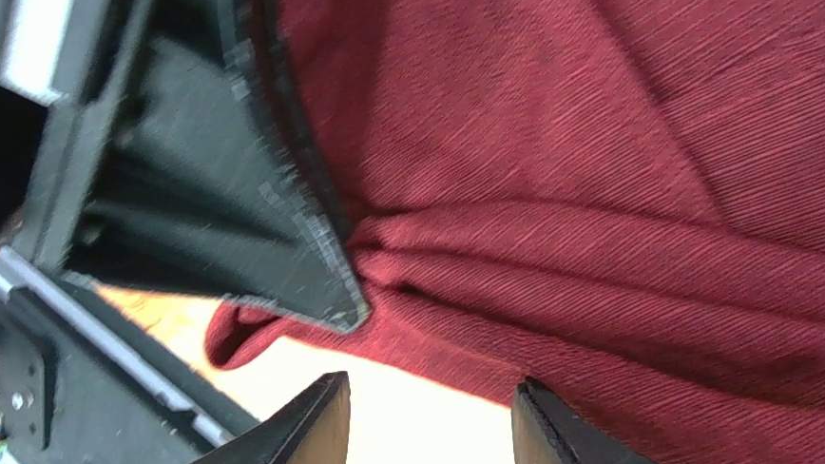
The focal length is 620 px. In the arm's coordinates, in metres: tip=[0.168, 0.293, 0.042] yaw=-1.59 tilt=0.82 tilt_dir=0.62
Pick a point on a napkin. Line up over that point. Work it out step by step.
Napkin: pixel (715, 164)
Going straight down, the gripper lands at: (461, 372)
Offset right in the image ≈ 0.055 m
Offset up in the image ≈ 0.053 m
Image right, in the arm's axes = (cos(yaw), sin(yaw)) = (cos(-1.59), sin(-1.59)) = (-0.019, -1.000)
Image up, in the arm's axes = (-sin(yaw), cos(yaw)) = (1.000, -0.019)
Move = offset right × image right + offset up × image up = 0.055 × (-0.019, -1.000) + 0.053 × (1.000, -0.019) = (0.052, -0.056) m
Goal = tip + move = (0.168, 0.293) + (0.052, -0.056) = (0.220, 0.237) m
Length of the move = √(0.052² + (-0.056)²) = 0.076 m
Lined up to begin with (within 0.02 m)? 0.076 ≥ 0.02, so no
